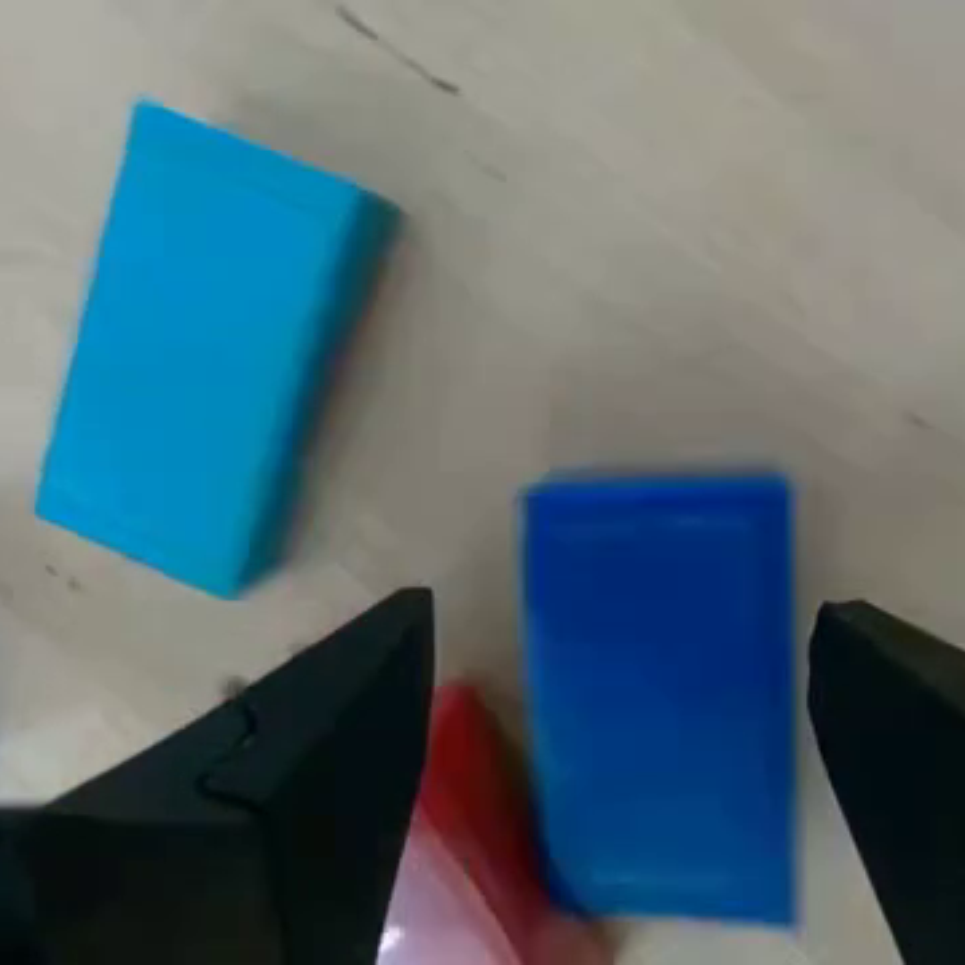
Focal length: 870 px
> With col = 1 - int(2 * x / width), which index would the light blue block at column 207, row 349 get, column 0 or column 1?
Column 1.
> If the picture were rotated 90 degrees to the left, would the light blue block at column 207, row 349 sit above or below the dark blue block at column 660, row 700?
Below.
